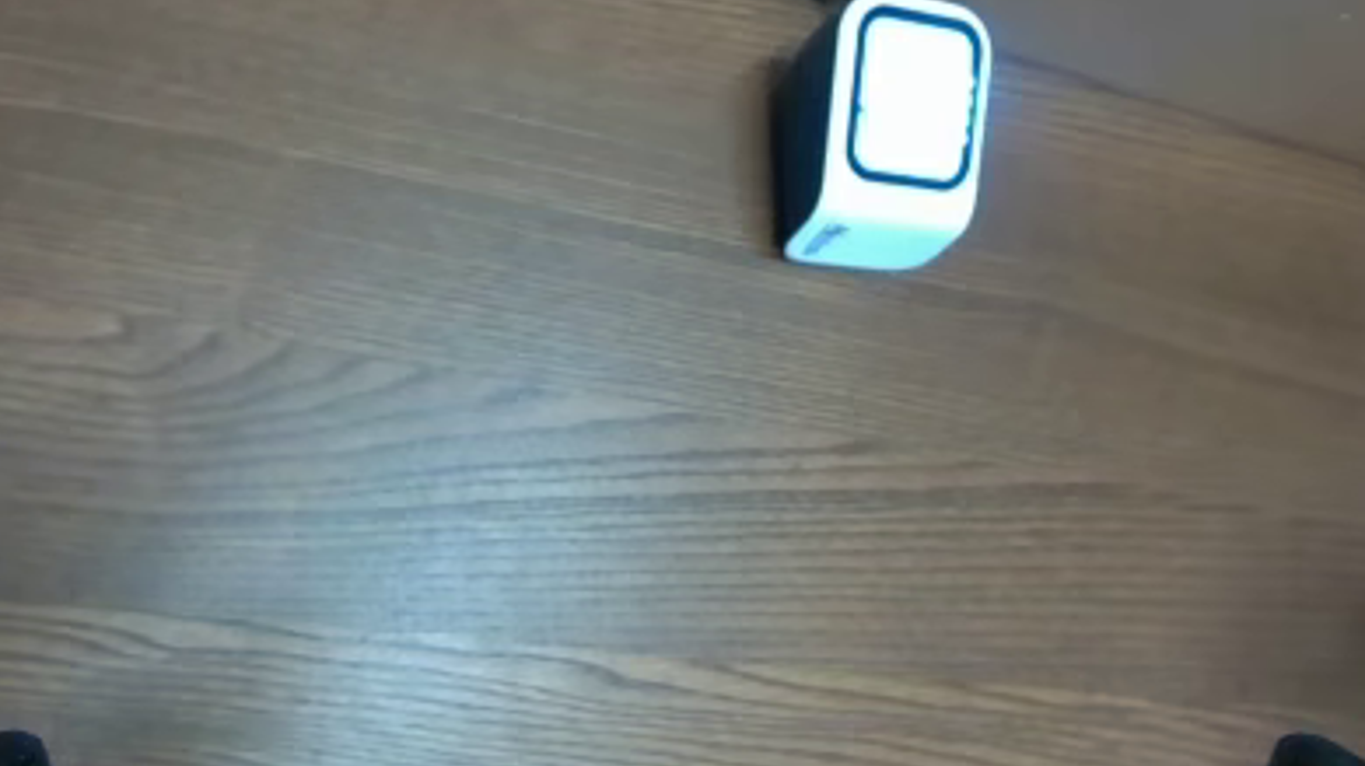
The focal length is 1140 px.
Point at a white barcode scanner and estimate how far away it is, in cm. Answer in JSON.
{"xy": [883, 92], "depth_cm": 55.4}
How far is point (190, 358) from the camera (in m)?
0.485
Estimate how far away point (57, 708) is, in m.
0.441
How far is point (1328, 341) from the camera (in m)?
0.755
